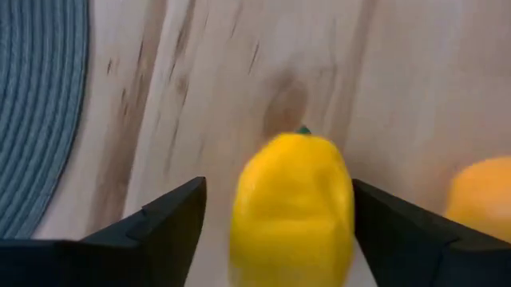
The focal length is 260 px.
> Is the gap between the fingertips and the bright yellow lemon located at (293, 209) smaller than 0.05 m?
Yes.
